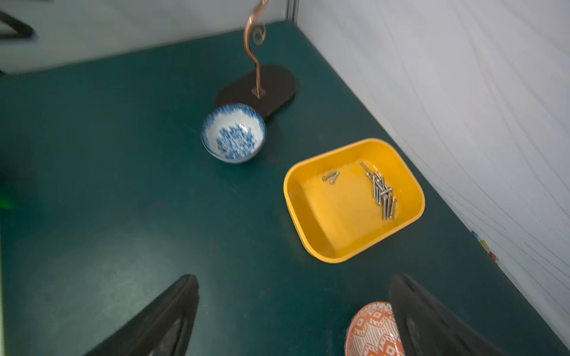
Operator: How far to the side of the end effector does the screws at (383, 193) lie? Answer in a sentence.
Robot: With respect to the gripper tips, the lateral displacement of the screws at (383, 193) is 20.2 cm to the right.
Operator: can u tell if the box at (332, 221) is left or right of gripper
Answer in a sentence.
Robot: To grasp the box at (332, 221), the jaws have to slide right.
Operator: Work out how much the end effector should move sideways and vertically to point at the orange bowl at (373, 330). Answer in a sentence.
Robot: For the TCP to aim directly at the orange bowl at (373, 330), the required in-plane correction is 12.9 cm to the right and 25.4 cm down.
Operator: State the distance between the gripper fingertips and the blue bowl at (234, 132). Answer in a sentence.
Robot: From the end effector fingertips to the blue bowl at (234, 132) it is 36.7 cm.
Operator: What's the approach-axis offset to the orange bowl at (373, 330) from the fingertips? Answer in a sentence.
Robot: Only counting the approach direction, the orange bowl at (373, 330) is forward of the fingertip plane by 11.6 cm.
